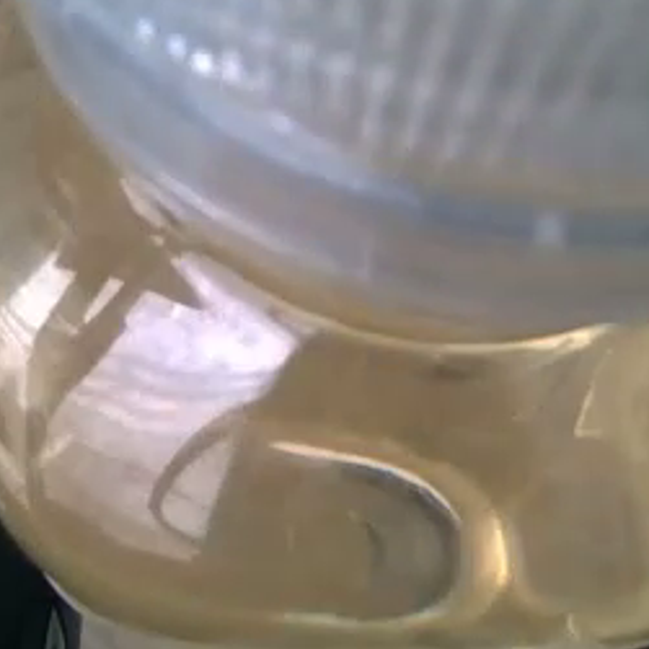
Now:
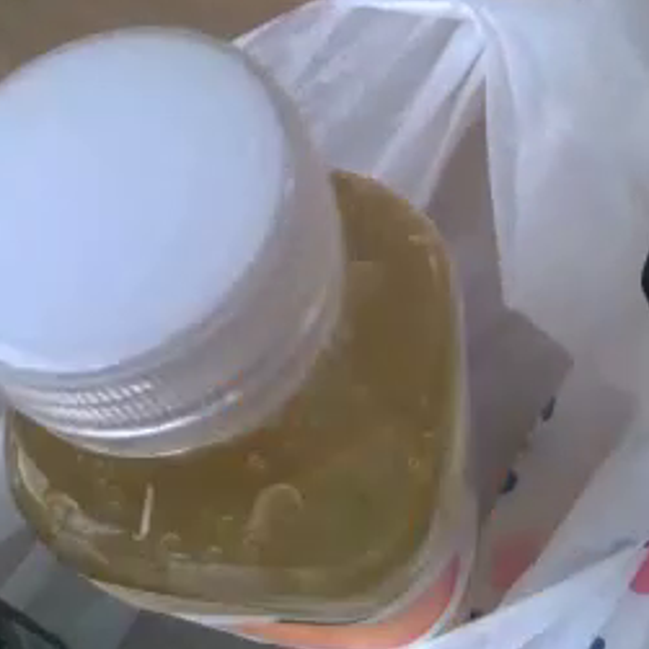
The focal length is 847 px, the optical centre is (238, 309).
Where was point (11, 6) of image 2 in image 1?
out of view
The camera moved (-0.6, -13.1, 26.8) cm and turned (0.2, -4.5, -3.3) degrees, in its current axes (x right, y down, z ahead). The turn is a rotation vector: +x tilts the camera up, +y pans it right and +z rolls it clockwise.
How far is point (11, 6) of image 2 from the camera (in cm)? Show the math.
Match in image 1: out of view, so can't triangulate
Depth ~ 45.8 cm
